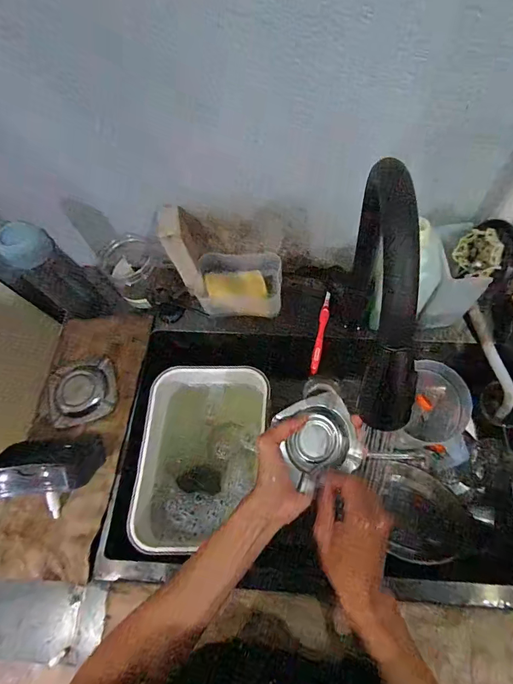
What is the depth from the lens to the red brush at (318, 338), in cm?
68.6
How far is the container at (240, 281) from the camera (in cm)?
68.9
